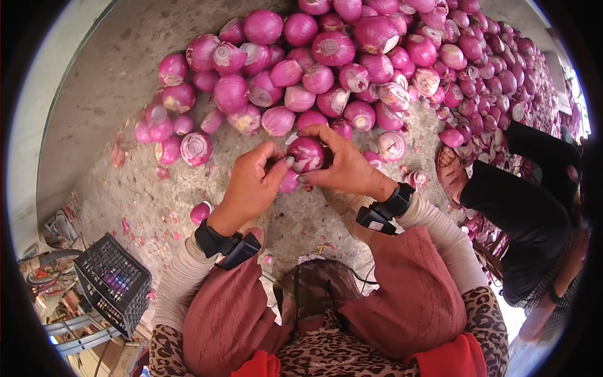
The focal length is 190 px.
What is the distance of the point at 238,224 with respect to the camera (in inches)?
9.41

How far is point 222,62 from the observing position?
0.280 metres

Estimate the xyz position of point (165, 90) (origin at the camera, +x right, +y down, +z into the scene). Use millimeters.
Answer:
(-330, -224, 337)

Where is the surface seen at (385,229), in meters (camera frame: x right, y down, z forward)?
(0.136, 0.076, 0.292)

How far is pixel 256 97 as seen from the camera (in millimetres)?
385

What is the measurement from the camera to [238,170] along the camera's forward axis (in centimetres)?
23.5

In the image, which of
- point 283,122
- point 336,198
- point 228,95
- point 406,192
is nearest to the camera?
point 406,192

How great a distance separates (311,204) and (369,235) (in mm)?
183

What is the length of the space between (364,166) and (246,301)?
261mm

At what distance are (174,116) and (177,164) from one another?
139 millimetres

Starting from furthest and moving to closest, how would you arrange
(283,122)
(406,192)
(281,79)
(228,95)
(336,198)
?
(336,198) → (283,122) → (281,79) → (228,95) → (406,192)

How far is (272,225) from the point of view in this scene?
54.0 cm

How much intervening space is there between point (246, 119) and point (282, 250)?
0.386 m

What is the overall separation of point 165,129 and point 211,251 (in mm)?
338

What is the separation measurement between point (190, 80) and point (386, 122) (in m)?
0.483

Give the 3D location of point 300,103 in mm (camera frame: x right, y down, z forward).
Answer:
(-5, -170, 386)

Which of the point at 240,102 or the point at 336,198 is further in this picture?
the point at 336,198

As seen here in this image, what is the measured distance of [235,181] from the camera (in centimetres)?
23.7

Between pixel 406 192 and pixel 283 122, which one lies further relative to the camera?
pixel 283 122

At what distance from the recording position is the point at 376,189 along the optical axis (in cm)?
26.4

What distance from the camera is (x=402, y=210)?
0.267 m

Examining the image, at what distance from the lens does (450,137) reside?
447 millimetres

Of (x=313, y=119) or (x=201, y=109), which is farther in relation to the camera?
(x=201, y=109)
